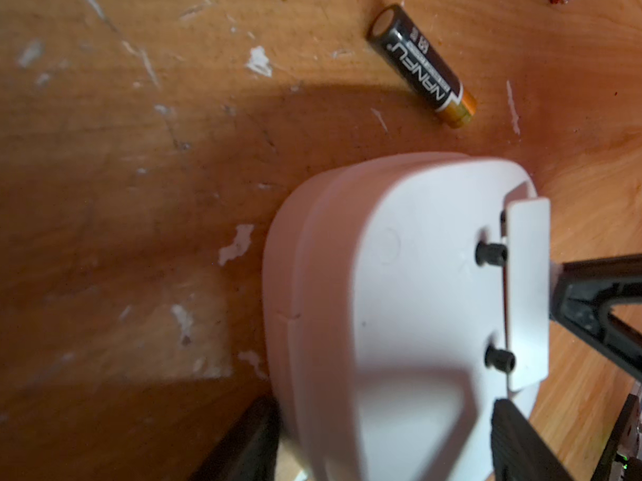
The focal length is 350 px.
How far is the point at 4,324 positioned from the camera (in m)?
0.07

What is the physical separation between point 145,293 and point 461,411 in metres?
0.08

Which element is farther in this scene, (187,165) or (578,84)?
(578,84)

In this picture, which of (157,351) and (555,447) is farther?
(555,447)

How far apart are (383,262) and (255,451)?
5.3 cm

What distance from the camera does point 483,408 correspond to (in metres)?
0.10

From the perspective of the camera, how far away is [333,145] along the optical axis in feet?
0.36

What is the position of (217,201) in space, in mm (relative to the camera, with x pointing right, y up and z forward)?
(-24, 9, 92)

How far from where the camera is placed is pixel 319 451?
0.09m

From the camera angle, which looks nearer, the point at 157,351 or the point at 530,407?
the point at 157,351

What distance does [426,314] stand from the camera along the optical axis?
0.08 meters

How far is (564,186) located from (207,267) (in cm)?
23.0

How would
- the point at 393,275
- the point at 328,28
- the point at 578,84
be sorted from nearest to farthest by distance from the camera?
the point at 393,275 < the point at 328,28 < the point at 578,84

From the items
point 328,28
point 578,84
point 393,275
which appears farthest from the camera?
point 578,84

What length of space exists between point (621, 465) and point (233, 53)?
452 mm

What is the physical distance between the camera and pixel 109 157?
0.08 m

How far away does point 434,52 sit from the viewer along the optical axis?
111 mm

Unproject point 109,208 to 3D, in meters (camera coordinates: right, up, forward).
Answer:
(-0.042, 0.006, 0.081)

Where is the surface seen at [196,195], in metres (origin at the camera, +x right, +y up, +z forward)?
(-0.028, 0.010, 0.089)

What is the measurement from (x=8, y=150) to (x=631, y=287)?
16.0 cm

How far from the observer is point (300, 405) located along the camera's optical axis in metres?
0.09

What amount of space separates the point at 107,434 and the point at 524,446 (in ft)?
0.29

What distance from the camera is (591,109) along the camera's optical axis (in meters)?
0.23
